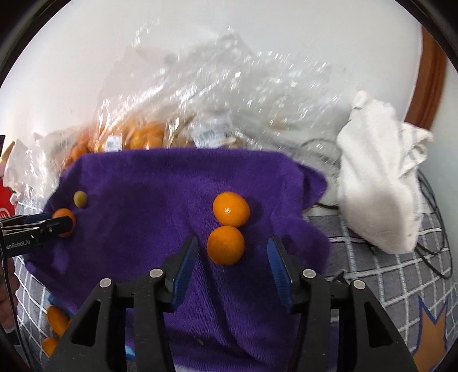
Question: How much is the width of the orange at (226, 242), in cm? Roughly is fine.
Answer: ~3 centimeters

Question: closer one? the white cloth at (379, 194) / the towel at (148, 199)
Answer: The white cloth

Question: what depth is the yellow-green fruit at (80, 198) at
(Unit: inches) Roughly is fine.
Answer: ~7 inches

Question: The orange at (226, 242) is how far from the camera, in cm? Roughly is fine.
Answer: ~13 centimeters

